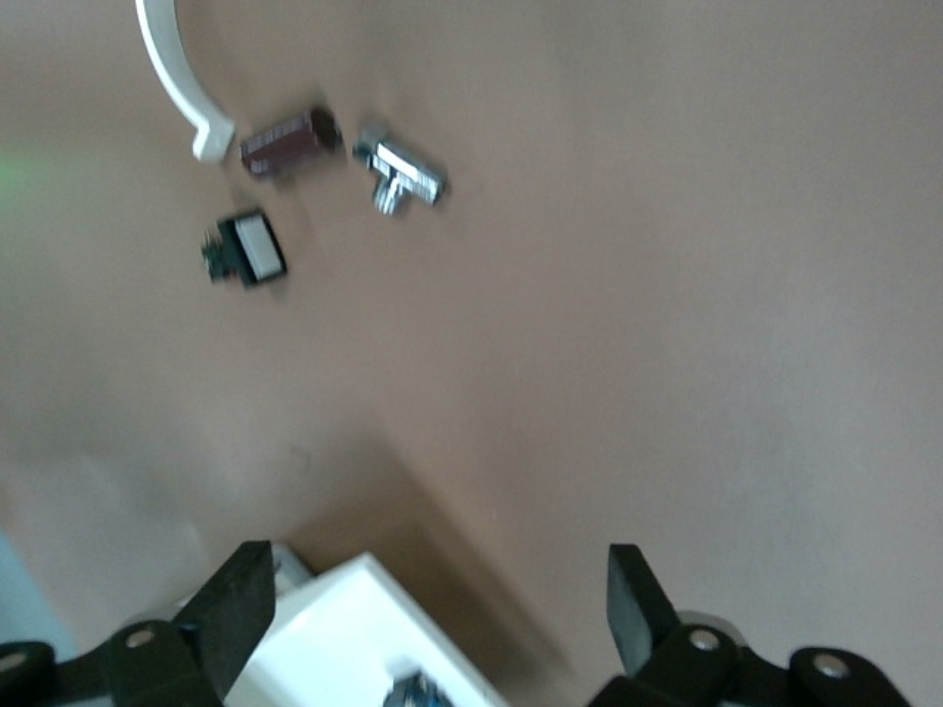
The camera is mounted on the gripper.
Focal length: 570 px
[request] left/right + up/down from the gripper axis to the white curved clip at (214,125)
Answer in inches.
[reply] left: 6.4 inches, up: 7.8 inches
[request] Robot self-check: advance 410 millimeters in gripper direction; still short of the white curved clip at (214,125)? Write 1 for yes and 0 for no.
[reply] 0
